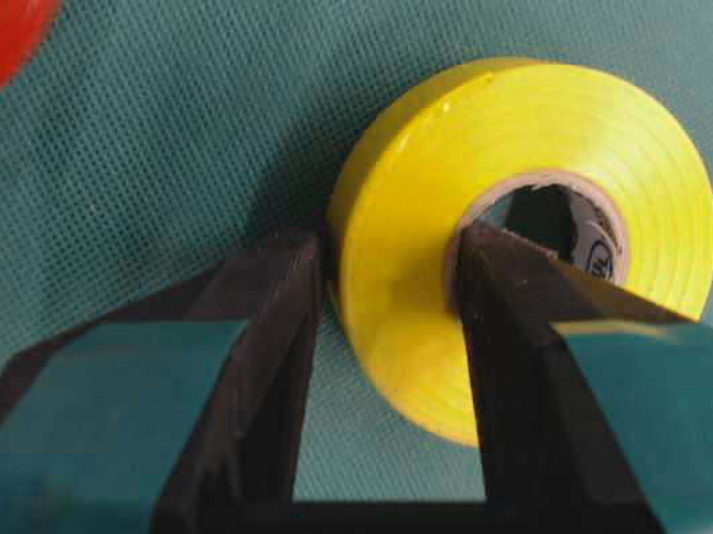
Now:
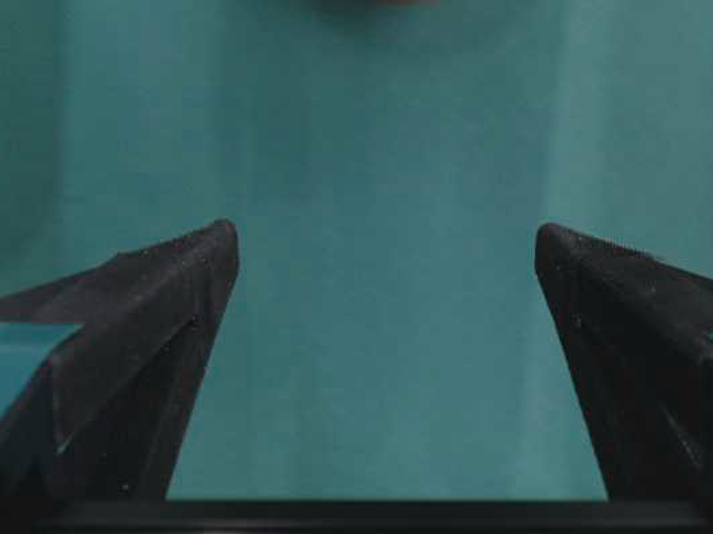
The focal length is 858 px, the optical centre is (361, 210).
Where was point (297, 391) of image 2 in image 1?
out of view
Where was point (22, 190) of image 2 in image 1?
out of view
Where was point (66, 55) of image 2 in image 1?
out of view
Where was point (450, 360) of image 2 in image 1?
out of view
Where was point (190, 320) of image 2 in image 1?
on the gripper
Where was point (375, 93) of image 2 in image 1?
out of view
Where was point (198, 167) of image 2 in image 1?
out of view
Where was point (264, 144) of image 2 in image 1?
out of view
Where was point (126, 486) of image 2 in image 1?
on the gripper
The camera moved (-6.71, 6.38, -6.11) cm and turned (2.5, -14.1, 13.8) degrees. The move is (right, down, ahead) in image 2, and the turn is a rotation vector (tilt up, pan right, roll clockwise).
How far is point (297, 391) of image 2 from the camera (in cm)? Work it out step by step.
In image 1: out of view, so can't triangulate
Depth ≈ 22.8 cm
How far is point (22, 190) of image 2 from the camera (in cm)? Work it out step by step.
In image 1: out of view, so can't triangulate
Depth ≈ 21.3 cm
